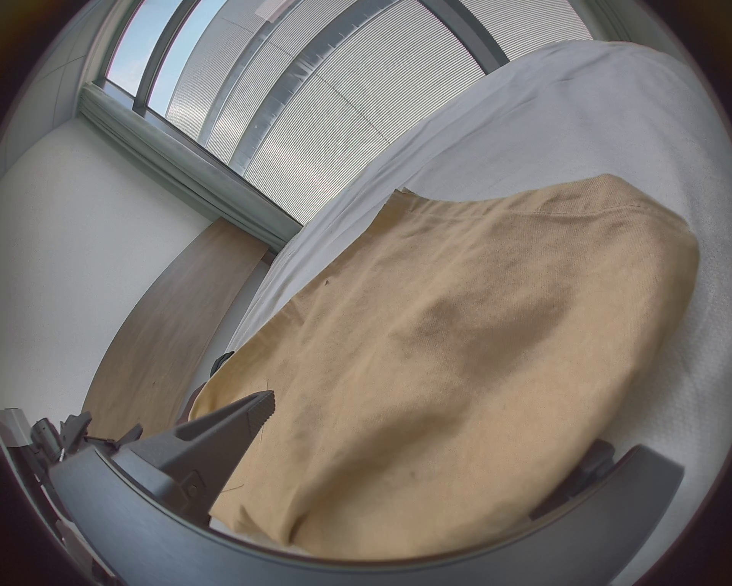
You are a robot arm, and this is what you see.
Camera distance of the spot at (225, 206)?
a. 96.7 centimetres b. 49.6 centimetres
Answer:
a.
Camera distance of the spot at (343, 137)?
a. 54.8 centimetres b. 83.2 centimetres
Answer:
b.
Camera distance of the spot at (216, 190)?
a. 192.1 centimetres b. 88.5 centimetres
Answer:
b.
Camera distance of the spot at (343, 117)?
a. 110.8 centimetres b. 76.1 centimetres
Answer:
b.
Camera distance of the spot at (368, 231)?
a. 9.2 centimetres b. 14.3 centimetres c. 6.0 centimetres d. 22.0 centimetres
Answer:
d.
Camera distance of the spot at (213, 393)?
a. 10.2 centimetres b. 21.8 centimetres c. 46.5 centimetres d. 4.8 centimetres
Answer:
b.
